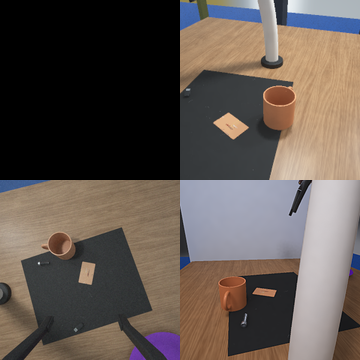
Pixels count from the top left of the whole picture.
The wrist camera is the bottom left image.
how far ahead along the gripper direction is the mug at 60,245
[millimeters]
344 mm
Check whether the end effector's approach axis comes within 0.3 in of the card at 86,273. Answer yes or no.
no
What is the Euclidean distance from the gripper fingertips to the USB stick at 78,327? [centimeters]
30.8 cm
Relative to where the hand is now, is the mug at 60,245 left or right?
left
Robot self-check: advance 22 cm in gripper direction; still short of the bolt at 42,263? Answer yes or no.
yes
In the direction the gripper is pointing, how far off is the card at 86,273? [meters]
0.303 m
